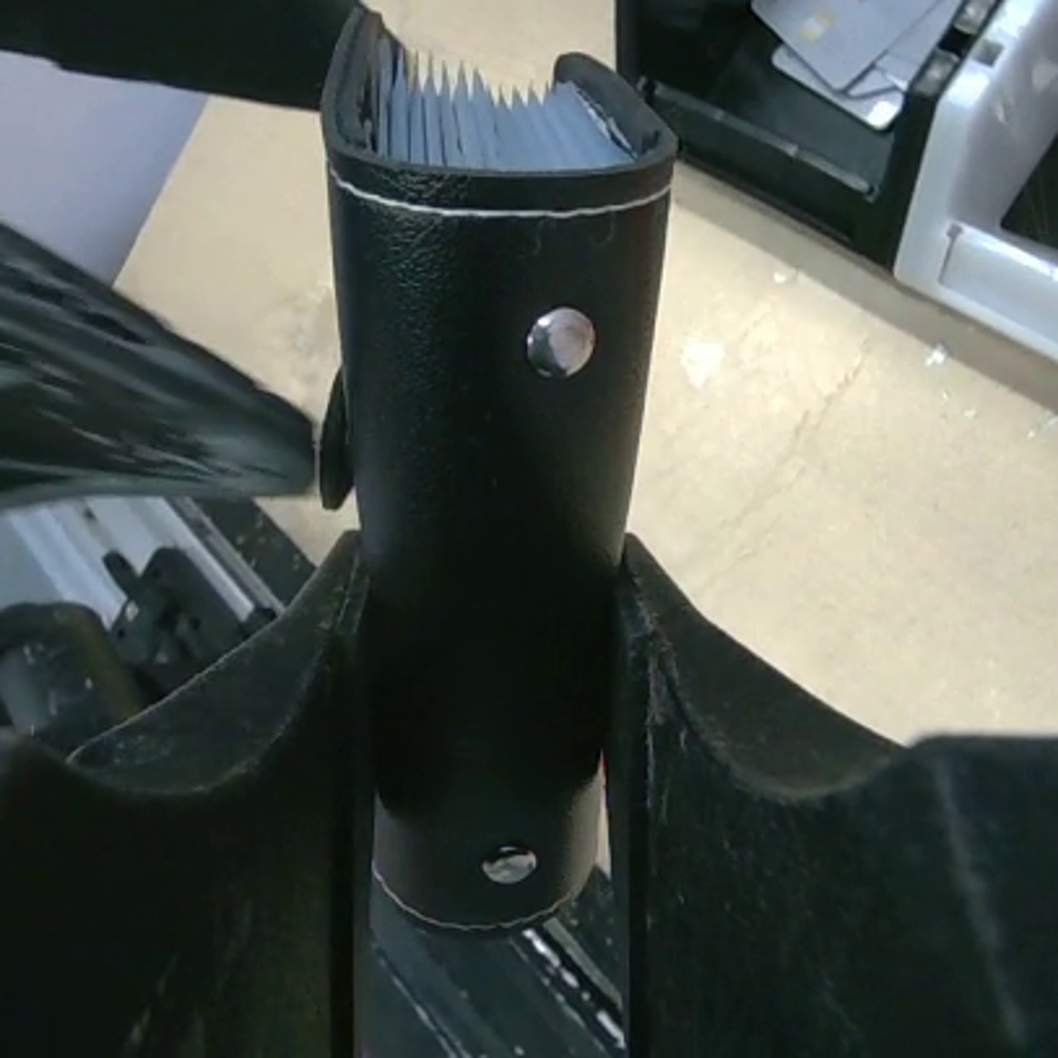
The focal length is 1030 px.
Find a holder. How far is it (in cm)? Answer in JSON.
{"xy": [490, 305], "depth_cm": 8.9}
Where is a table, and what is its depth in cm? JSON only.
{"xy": [830, 461], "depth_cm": 36.2}
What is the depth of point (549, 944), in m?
0.399
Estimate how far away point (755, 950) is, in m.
0.064
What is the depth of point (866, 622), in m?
0.349
